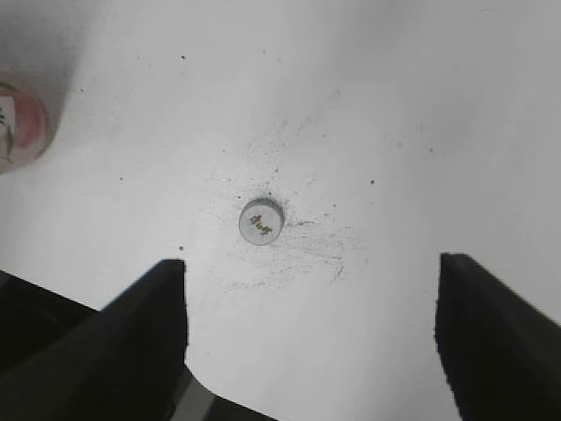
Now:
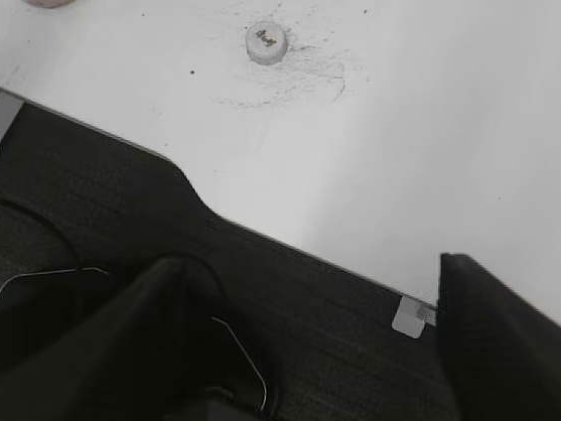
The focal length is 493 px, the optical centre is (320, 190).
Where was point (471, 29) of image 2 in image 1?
[487, 209]
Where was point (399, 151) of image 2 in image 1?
[393, 337]
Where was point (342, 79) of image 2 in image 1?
[341, 259]
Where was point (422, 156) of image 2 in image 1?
[415, 343]
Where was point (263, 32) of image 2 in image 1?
[258, 218]
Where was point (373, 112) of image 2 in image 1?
[370, 296]
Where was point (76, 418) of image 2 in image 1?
on the gripper
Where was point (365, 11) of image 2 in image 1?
[371, 182]
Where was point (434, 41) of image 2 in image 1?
[444, 221]
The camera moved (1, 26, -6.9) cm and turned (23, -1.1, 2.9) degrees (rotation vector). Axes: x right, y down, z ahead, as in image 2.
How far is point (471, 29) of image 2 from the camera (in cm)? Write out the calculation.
Match in image 1: (487, 209)
Lens distortion: small
Without the rotation = (487, 209) rotated by (-23, 1.1, -2.9) degrees = (521, 413)
Disparity in y = 413 - 29 = 384 px
Pixels from centre = 413 - 190 = 223 px
Depth = (focal length * move down - pixels from centre * move ahead) / disparity = (493 * 26 - 223 * (-6.9)) / 384 = (12818 - (-1538.7)) / 384 = 14356.7 / 384 = 37.4 cm
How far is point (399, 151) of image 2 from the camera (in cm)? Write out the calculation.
Match in image 1: (393, 337)
Lens distortion: small
Without the rotation = (393, 337) rotated by (-23, 1.1, -2.9) degrees = (437, 593)
Disparity in y = 593 - 151 = 442 px
Pixels from centre = 593 - 190 = 403 px
Depth = (focal length * move down - pixels from centre * move ahead) / disparity = (493 * 26 - 403 * (-6.9)) / 442 = (12818 - (-2780.7)) / 442 = 15598.7 / 442 = 35.3 cm
